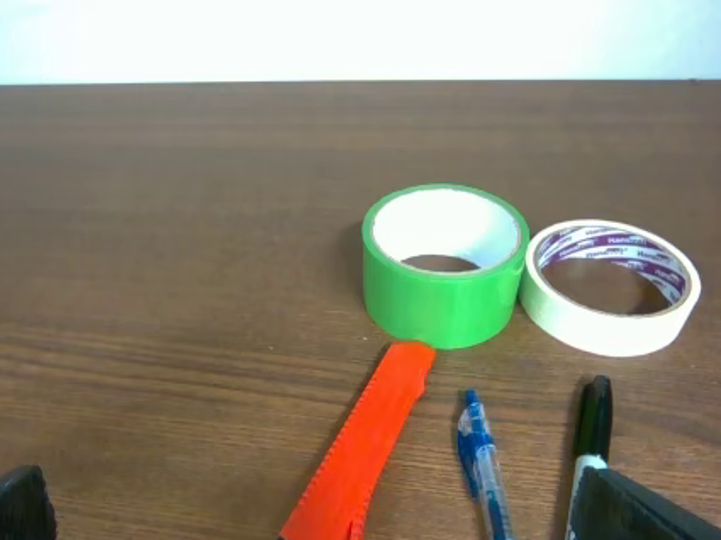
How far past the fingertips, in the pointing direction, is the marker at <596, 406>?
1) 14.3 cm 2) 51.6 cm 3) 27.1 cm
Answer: 1
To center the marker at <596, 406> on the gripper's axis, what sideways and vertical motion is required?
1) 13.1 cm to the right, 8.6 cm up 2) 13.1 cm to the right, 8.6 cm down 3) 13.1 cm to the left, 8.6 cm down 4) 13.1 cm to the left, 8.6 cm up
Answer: 2
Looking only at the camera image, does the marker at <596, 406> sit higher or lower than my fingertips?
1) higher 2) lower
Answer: 1
